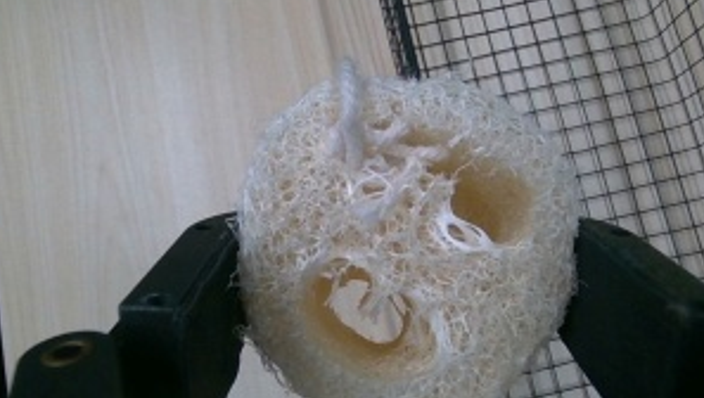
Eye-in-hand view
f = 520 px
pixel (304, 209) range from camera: 0.07 metres
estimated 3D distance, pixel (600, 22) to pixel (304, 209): 0.28 metres
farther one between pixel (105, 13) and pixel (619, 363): Pixel (105, 13)
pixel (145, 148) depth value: 0.29 metres
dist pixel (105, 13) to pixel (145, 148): 0.09 metres
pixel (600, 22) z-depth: 0.29 metres
